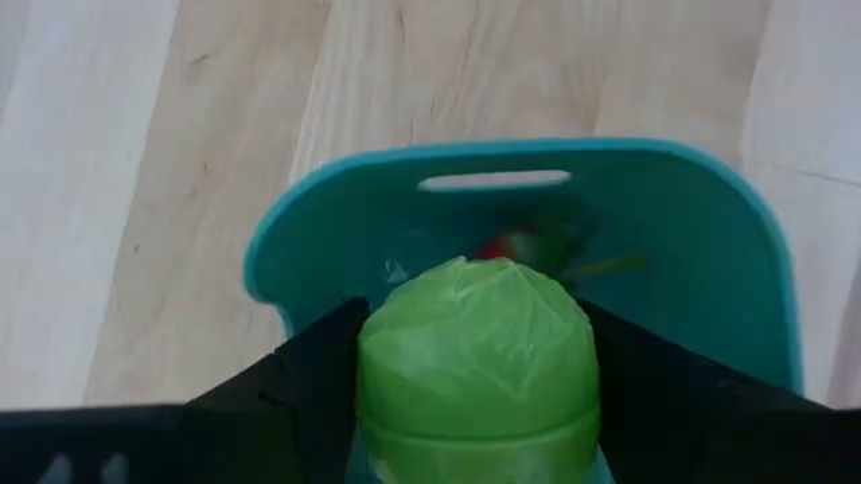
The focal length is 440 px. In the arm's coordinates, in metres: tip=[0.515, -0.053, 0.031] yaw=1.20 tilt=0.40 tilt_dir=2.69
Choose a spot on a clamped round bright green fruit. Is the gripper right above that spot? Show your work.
Clamped round bright green fruit: at (476, 352)
Where the gripper would land: (474, 322)
Gap right in the picture ~ -0.004 m
Gap up in the picture ~ -0.001 m
Picture right, in the arm's axes = (cos(yaw), sin(yaw)) = (cos(1.20), sin(1.20)) = (0.362, 0.932)
Picture up, in the arm's axes = (-sin(yaw), cos(yaw)) = (-0.932, 0.362)
Move = gap right * picture right + gap up * picture up = -0.004 * (0.362, 0.932) + (-0.001) * (-0.932, 0.362) = (-0.001, -0.004) m
Goal = tip + move = (0.515, -0.053) + (-0.001, -0.004) = (0.514, -0.057) m
Distance to move = sqrt((-0.001)**2 + (-0.004)**2) = 0.004 m
Lined up (within 0.02 m)? 0.004 < 0.02, so yes
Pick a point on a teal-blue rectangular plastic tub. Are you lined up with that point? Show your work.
Teal-blue rectangular plastic tub: at (337, 214)
Where the gripper would land: (474, 322)
Gap right in the picture ~ -0.032 m
Gap up in the picture ~ 0.025 m
Picture right, in the arm's axes = (cos(yaw), sin(yaw)) = (cos(1.20), sin(1.20)) = (0.362, 0.932)
Picture up, in the arm's axes = (-sin(yaw), cos(yaw)) = (-0.932, 0.362)
Move = gap right * picture right + gap up * picture up = -0.032 * (0.362, 0.932) + 0.025 * (-0.932, 0.362) = (-0.035, -0.021) m
Goal = tip + move = (0.515, -0.053) + (-0.035, -0.021) = (0.480, -0.074) m
Distance to move = sqrt((-0.035)**2 + (-0.021)**2) = 0.041 m
Lined up (within 0.02 m)? 0.041 >= 0.02, so no
